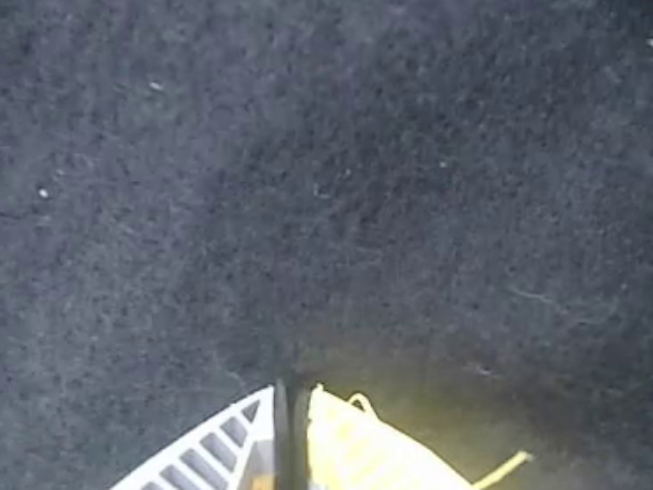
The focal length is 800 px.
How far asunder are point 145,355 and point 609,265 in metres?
0.068

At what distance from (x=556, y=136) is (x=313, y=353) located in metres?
0.046

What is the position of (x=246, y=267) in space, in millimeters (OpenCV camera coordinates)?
(-12, 3, 116)

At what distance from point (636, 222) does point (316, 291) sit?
0.046 meters

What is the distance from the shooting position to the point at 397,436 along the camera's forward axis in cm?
10.5

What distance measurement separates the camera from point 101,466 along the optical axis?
122 mm

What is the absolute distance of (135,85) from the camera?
115mm

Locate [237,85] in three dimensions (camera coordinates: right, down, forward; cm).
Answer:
(-1.2, -2.2, 11.4)

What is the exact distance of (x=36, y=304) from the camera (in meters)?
0.120

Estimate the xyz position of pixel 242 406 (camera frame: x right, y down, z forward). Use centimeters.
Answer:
(-1.2, 2.3, 11.4)

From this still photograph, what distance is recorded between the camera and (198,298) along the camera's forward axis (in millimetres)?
117

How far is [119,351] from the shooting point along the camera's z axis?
0.119 m

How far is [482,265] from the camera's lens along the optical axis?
0.113m

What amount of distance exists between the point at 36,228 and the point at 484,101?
0.066 metres

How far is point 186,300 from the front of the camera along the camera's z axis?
0.386 ft

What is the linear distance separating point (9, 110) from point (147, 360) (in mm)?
40

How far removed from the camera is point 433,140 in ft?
0.367
